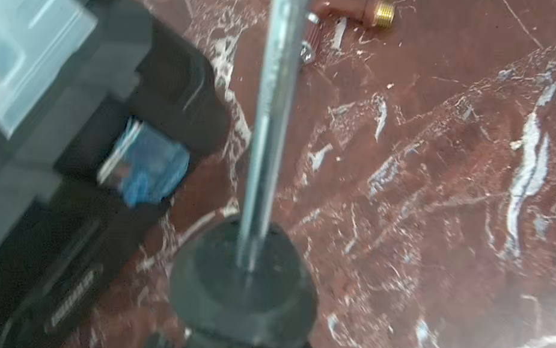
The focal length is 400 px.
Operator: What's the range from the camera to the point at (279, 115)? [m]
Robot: 0.059 m
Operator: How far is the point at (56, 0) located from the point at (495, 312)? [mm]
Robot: 354 mm
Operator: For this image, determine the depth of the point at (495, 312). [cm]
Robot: 32.4 cm
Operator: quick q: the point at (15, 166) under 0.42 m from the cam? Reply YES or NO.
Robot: YES
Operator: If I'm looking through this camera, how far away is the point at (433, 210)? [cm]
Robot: 34.1 cm
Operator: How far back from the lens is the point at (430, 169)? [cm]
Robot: 34.6 cm
